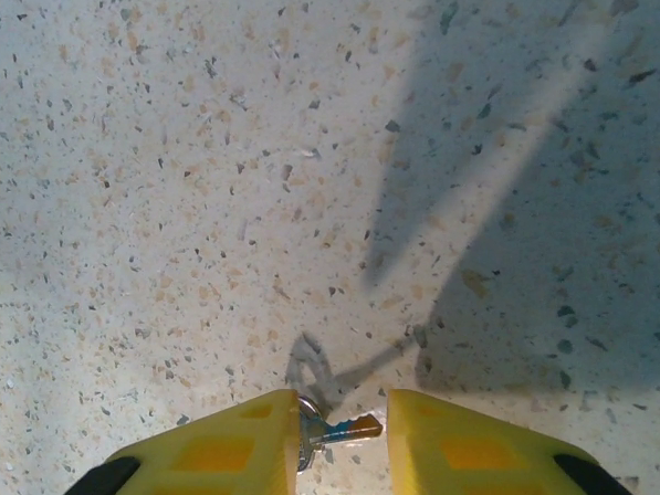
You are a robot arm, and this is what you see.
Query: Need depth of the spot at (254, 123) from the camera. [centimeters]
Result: 9.9 cm
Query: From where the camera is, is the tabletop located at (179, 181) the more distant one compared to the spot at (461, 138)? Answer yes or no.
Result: yes
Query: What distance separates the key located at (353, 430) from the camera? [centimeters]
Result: 10.2 cm
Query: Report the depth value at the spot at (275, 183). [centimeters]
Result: 10.0 cm
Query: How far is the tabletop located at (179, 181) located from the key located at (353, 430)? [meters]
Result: 0.075 m
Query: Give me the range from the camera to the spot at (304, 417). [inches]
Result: 4.2 in
